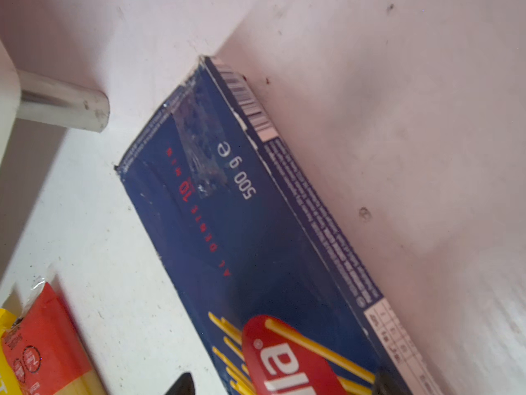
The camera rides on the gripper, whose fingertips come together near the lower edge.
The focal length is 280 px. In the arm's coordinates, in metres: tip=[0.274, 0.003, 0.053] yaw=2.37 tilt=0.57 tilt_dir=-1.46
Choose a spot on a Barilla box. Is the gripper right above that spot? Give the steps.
Barilla box: pixel (242, 223)
Where the gripper would land: (292, 376)
Gap right in the picture ≈ -0.023 m
Gap up in the picture ≈ 0.051 m
Picture right, in the arm's axes = (cos(yaw), sin(yaw)) = (cos(2.37), sin(2.37)) = (-0.717, 0.697)
Picture up, in the arm's axes = (-sin(yaw), cos(yaw)) = (-0.697, -0.717)
Move = gap right · picture right + gap up · picture up = -0.023 · (-0.717, 0.697) + 0.051 · (-0.697, -0.717) = (-0.019, -0.053) m
Target = tip + move = (0.274, 0.003) + (-0.019, -0.053) = (0.255, -0.050) m
Distance to move = √((-0.019)² + (-0.053)²) = 0.056 m
Lined up (within 0.02 m)? 0.056 ≥ 0.02, so no
